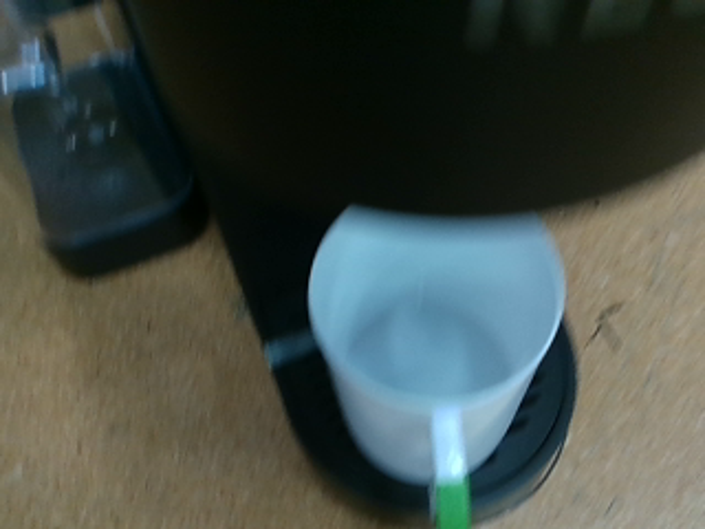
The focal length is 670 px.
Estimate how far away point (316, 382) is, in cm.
27.0
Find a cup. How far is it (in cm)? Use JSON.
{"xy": [437, 311], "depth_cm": 26.8}
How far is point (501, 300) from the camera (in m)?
0.244
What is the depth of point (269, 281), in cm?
27.7
